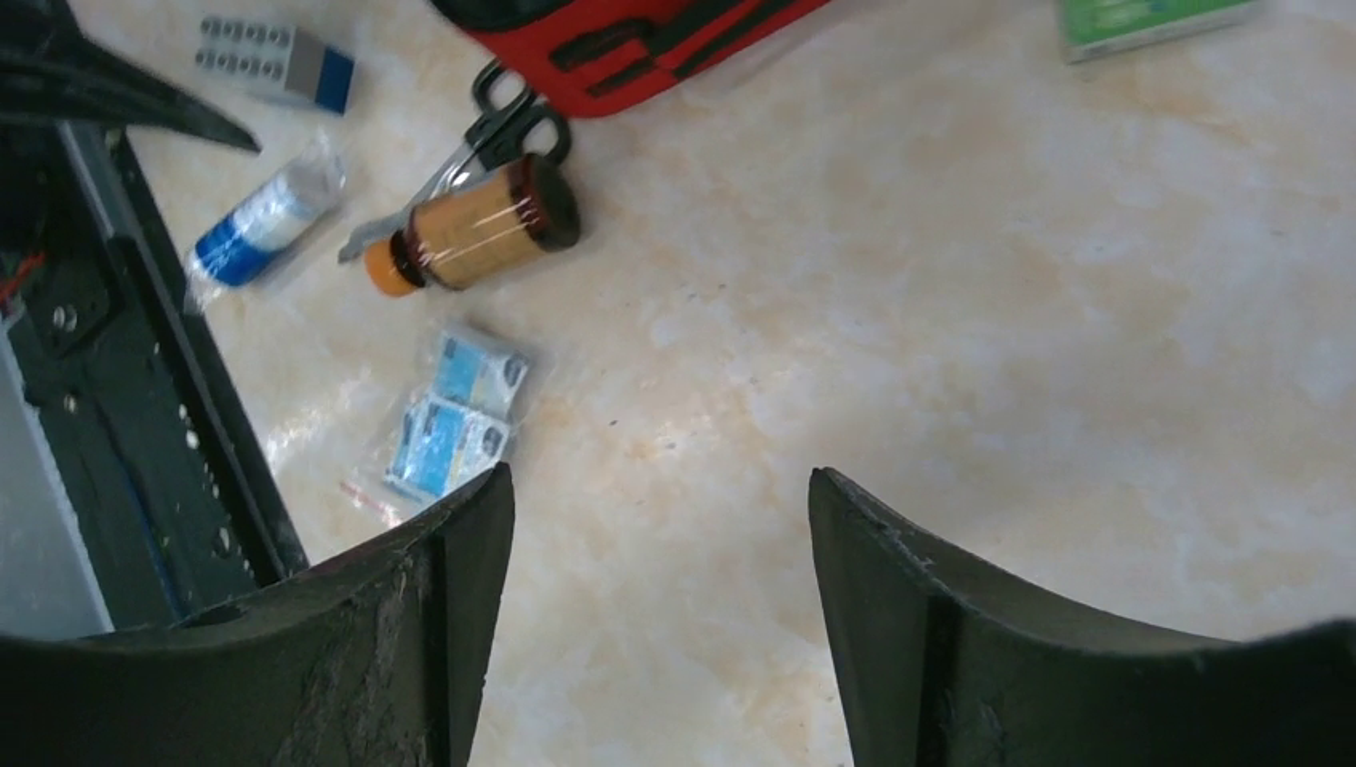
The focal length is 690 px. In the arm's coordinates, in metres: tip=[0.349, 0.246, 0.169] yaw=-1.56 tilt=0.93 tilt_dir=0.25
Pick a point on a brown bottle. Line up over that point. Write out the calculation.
Brown bottle: at (501, 222)
Where the gripper would land: (775, 446)
Gap right in the image ≈ -0.110 m
Gap up in the image ≈ 0.094 m
Image right, in the arm's axes = (cos(yaw), sin(yaw)) = (cos(-1.56), sin(-1.56)) = (0.011, -1.000)
Image up, in the arm's axes = (-sin(yaw), cos(yaw)) = (1.000, 0.011)
Move = gap right · image right + gap up · image up = -0.110 · (0.011, -1.000) + 0.094 · (1.000, 0.011) = (0.093, 0.111) m
Goal = tip + move = (0.349, 0.246) + (0.093, 0.111) = (0.442, 0.357) m
Length of the move = √(0.093² + 0.111²) = 0.145 m
Lined up already (within 0.02 m)? 0.145 ≥ 0.02, so no
